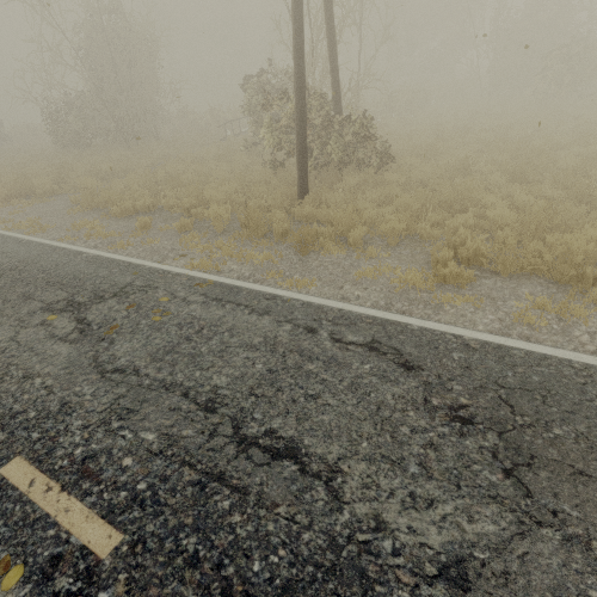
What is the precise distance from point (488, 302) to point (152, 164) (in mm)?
17026

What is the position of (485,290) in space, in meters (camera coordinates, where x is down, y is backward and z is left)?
(-0.12, -5.61, -2.76)

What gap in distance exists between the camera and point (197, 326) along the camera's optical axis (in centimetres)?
514

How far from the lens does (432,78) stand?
32101 millimetres

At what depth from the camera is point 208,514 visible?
9.49 feet

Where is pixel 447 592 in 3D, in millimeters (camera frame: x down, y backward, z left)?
(1755, -2336, -890)

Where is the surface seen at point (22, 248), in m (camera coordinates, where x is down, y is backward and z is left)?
(-1.13, -8.63, 6.23)

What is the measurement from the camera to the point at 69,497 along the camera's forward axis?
10.2 feet

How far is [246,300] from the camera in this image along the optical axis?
18.7 ft

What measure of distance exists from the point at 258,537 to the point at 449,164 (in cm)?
1175

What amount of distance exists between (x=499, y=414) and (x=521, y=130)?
14.0m

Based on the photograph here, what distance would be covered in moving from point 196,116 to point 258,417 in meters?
26.9

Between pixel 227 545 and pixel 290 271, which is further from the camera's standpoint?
pixel 290 271

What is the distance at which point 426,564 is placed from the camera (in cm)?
247

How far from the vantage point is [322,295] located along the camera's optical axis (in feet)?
19.2

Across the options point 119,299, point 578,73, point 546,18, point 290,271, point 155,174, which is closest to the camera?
point 119,299

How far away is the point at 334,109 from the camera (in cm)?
1121

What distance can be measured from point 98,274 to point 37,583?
17.5ft

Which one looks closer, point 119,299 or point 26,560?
point 26,560

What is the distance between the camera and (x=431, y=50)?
1177 inches

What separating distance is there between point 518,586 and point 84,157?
69.9ft

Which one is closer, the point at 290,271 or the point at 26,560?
the point at 26,560

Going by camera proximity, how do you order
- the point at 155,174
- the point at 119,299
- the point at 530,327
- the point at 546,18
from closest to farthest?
the point at 530,327, the point at 119,299, the point at 155,174, the point at 546,18
